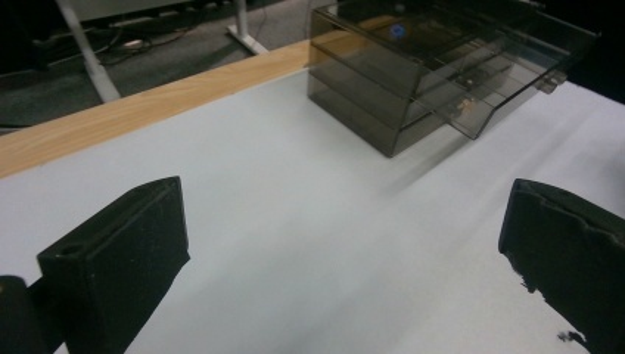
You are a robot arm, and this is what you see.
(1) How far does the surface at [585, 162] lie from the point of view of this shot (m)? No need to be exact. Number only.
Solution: 0.34
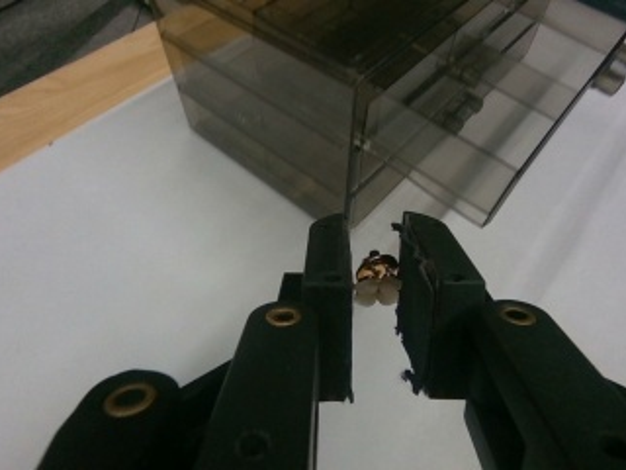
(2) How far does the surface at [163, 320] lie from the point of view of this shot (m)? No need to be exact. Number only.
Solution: 0.22
